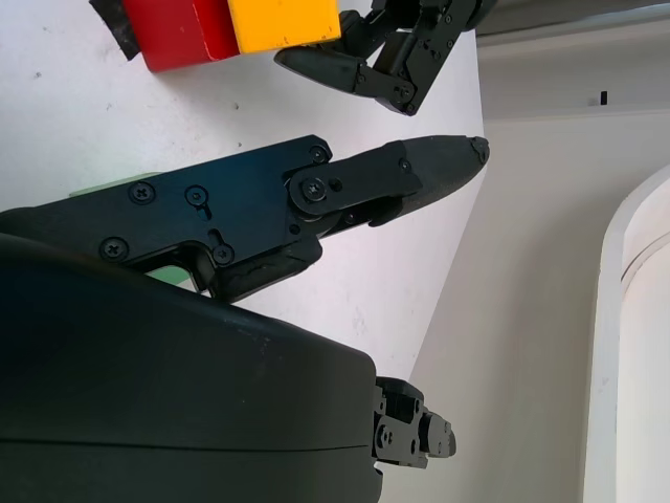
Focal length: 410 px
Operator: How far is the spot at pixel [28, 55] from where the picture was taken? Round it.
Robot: The depth is 0.2 metres.
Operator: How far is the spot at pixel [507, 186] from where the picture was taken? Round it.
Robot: The depth is 1.5 metres.
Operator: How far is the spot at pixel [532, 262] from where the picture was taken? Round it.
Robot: The depth is 1.2 metres.
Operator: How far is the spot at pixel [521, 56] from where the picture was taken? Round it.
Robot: The depth is 2.3 metres.
